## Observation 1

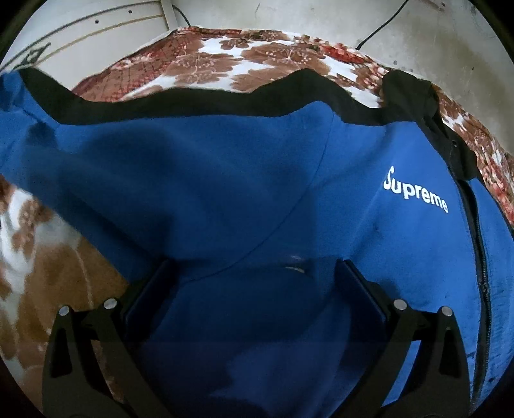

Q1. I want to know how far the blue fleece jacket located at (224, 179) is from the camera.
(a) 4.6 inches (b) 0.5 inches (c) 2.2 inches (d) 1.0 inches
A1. (a)

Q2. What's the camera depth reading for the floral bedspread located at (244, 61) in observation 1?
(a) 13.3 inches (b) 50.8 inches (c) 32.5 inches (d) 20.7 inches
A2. (a)

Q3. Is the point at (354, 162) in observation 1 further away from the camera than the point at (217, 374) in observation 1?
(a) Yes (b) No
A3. (a)

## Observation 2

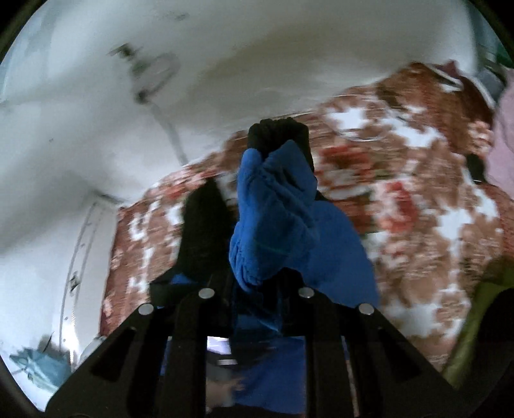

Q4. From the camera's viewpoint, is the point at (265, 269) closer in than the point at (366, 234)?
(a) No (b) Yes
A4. (b)

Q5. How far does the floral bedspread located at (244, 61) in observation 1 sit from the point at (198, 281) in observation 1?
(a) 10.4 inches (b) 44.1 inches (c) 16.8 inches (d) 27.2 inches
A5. (c)

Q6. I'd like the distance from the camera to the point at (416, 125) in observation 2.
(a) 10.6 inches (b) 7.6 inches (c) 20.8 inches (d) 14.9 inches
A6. (d)

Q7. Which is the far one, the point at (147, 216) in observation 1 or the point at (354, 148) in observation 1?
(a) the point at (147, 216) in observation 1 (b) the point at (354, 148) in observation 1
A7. (b)

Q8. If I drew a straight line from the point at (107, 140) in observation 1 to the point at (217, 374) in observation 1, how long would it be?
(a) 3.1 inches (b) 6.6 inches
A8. (b)

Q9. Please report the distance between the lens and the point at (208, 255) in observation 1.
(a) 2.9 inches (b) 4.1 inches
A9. (b)

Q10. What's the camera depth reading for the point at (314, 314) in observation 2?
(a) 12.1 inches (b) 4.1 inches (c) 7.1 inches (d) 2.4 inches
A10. (d)

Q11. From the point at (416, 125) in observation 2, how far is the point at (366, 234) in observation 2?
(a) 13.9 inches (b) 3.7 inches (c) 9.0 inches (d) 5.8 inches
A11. (a)

